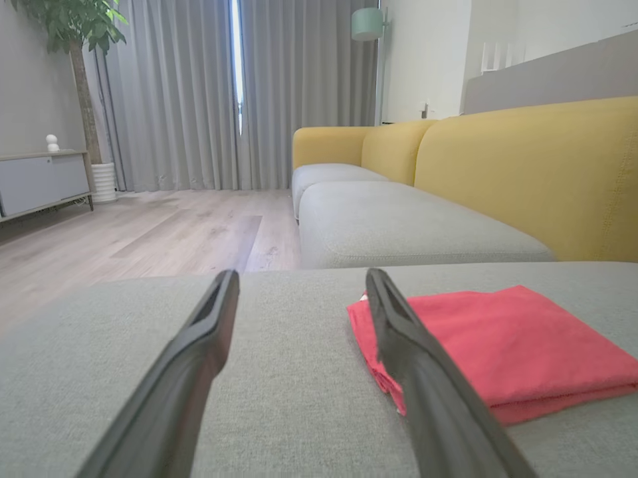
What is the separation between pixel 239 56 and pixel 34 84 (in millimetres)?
1827

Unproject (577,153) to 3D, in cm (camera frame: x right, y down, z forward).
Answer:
(60.4, -20.1, 78.1)

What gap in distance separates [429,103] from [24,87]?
2.963 metres

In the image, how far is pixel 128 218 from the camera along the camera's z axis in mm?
2349

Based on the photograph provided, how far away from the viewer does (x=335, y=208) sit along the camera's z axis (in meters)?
1.051

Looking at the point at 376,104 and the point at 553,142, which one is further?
the point at 376,104

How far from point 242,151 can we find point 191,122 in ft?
2.005

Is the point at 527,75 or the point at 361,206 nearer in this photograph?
the point at 361,206

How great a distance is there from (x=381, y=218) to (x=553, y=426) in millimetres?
691

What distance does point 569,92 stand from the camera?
3.731ft

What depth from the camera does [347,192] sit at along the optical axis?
131.3 centimetres

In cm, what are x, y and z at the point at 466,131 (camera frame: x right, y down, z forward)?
(56.5, -41.4, 128.8)

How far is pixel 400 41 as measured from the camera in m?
2.820

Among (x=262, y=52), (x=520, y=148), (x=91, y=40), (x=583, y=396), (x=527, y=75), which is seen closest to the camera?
(x=583, y=396)

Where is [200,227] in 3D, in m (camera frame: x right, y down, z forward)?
(-0.788, -0.078, 2.124)

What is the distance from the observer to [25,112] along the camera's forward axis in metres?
2.281

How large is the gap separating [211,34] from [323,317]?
377.5 cm

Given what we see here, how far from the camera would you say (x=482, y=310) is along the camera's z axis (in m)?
0.311

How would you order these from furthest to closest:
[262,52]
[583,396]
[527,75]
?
[262,52]
[527,75]
[583,396]

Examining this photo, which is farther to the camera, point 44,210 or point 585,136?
point 44,210

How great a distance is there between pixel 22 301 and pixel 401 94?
2.869 m

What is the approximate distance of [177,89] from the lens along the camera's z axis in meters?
3.357

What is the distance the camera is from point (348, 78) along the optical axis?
351.3cm
